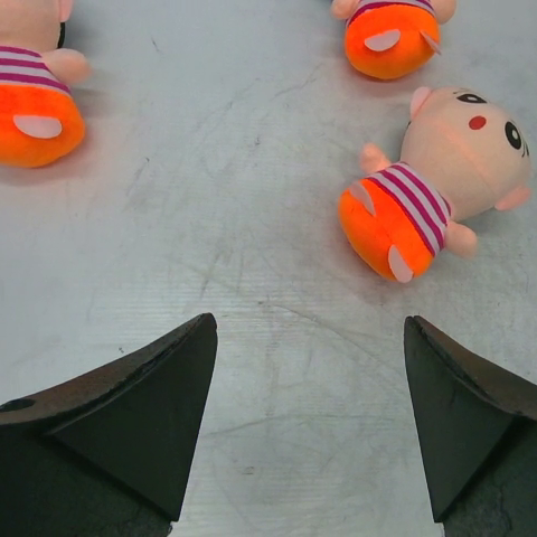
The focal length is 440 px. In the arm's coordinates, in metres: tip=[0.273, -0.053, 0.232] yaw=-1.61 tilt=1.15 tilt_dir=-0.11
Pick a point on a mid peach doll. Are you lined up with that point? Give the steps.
Mid peach doll: pixel (464, 167)
Where the gripper would land, going straight down: (278, 362)
Gap right in the image: about 0.127 m
Gap up in the image: about 0.138 m
Image right, in the arm's axes = (cos(yaw), sin(yaw)) = (cos(-1.61), sin(-1.61)) = (-0.039, -0.999)
Image up, in the arm's axes = (-sin(yaw), cos(yaw)) = (0.999, -0.039)
Move = gap right * image right + gap up * image up = 0.127 * (-0.039, -0.999) + 0.138 * (0.999, -0.039) = (0.133, -0.132) m
Target = tip + move = (0.273, -0.053) + (0.133, -0.132) = (0.406, -0.185) m
Length of the move = sqrt(0.133^2 + (-0.132)^2) = 0.187 m
Lined up (within 0.02 m)? 0.187 >= 0.02, so no
